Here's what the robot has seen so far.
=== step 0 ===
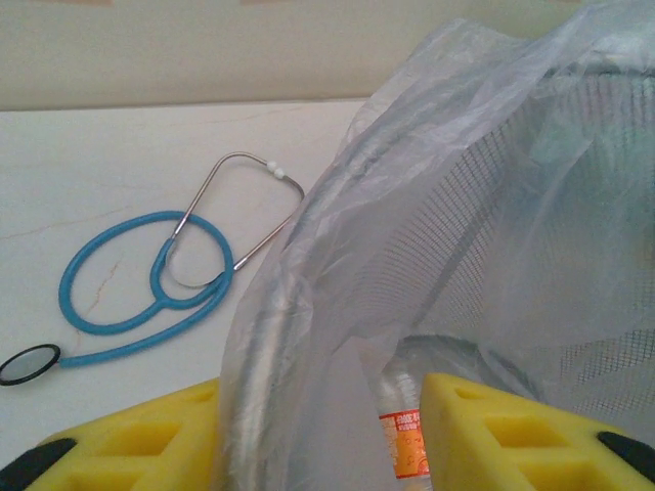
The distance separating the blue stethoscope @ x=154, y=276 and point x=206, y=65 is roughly 0.27 meters.
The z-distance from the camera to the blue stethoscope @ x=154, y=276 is 0.38 meters.
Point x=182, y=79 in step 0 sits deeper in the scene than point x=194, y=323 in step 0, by 0.13 meters.
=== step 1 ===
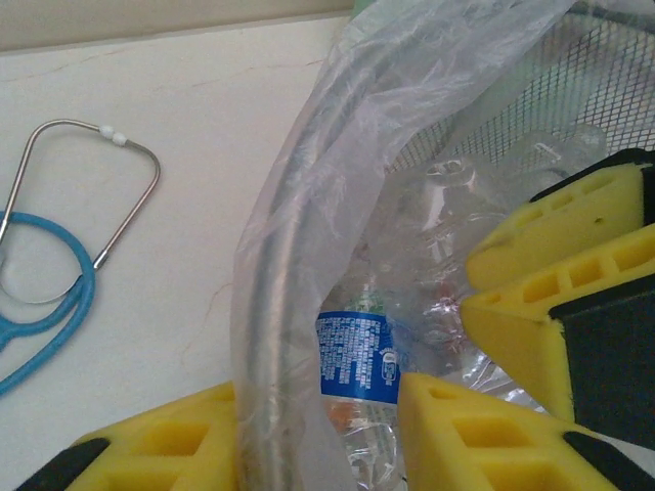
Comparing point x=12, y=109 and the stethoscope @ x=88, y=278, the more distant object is point x=12, y=109.
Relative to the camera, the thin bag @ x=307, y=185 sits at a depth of 0.08 meters.
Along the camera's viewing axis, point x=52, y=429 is 0.28 meters out.
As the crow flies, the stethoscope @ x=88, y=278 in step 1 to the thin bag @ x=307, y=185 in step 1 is 0.30 meters.
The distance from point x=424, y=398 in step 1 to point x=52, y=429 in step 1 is 0.31 meters.
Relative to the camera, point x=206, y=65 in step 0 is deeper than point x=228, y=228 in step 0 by 0.07 meters.
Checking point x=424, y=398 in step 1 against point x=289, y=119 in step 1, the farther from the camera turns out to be point x=289, y=119 in step 1.
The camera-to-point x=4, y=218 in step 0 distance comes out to 0.41 meters.
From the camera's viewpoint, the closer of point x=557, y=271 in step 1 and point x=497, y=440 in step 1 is point x=497, y=440 in step 1.
